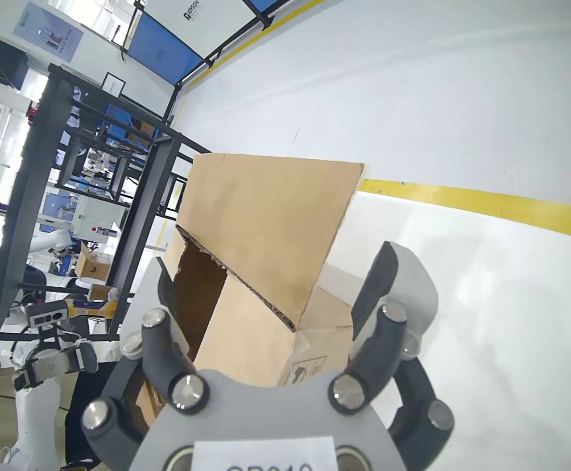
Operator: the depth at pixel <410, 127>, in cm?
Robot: 94.2 centimeters
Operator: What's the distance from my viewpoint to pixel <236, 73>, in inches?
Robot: 98.6 inches
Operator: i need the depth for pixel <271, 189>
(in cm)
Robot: 19.3 centimeters
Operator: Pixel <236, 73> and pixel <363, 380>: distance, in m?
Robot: 3.201 meters
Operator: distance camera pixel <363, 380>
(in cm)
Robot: 5.9 centimeters
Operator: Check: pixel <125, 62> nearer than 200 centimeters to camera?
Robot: no
